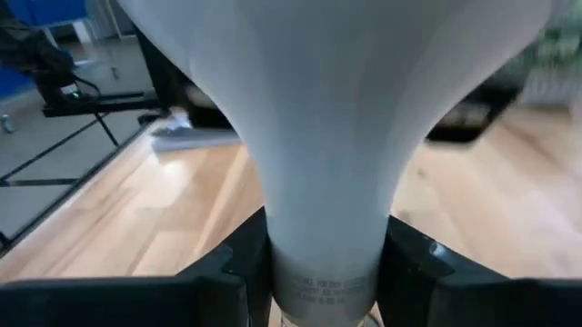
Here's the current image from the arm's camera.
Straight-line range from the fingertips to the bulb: 6.7 cm.
